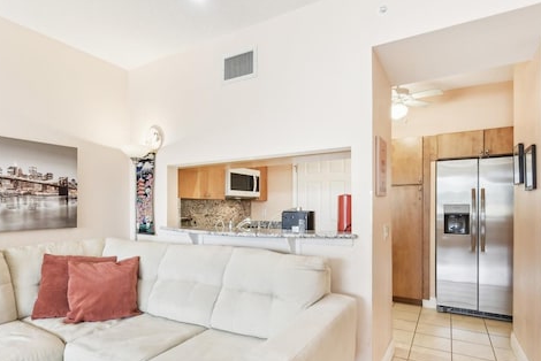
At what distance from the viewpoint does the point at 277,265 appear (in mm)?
1998

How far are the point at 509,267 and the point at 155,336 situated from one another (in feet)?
11.9

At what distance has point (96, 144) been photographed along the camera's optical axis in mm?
3194

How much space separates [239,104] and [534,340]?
2.77m

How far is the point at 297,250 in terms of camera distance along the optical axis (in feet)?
7.65

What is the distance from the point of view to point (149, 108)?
334cm

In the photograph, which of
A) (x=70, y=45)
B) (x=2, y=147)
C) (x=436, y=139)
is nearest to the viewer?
(x=2, y=147)

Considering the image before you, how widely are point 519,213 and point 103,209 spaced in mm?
3777

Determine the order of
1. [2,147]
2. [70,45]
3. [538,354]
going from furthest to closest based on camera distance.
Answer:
[70,45] → [2,147] → [538,354]

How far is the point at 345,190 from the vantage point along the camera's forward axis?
441cm

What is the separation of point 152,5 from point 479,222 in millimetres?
3807

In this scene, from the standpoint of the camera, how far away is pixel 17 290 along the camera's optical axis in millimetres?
2184

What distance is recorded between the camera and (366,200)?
210 cm

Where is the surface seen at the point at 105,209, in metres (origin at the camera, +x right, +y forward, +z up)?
(-1.70, 3.22, -0.31)

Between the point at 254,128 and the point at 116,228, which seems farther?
the point at 116,228

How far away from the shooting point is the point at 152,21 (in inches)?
104

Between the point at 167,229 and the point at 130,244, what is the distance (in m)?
0.42

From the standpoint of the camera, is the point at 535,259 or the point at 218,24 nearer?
the point at 535,259

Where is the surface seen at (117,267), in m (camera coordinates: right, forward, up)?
(-1.15, 2.32, -0.66)

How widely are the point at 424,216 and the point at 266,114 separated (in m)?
2.56

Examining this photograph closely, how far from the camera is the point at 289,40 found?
2500 millimetres

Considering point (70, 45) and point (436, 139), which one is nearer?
point (70, 45)

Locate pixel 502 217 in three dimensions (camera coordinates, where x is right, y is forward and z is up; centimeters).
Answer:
(252, 344, -42)
